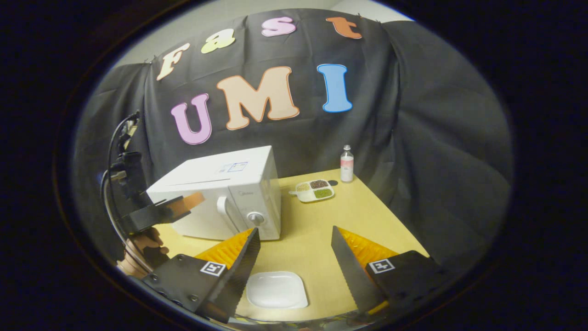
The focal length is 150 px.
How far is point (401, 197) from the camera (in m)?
0.743
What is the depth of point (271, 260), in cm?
33.9
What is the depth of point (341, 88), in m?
0.614
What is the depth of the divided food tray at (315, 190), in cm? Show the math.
Physical span ≈ 18.2 cm
Edges: (292, 194), (332, 187)
Span in pixels = √((332 - 292)² + (194 - 187)²) = 41 px
Distance from the camera = focal length × physical span / span in pixels = 150 × 18.2 / 41 = 66.6 cm
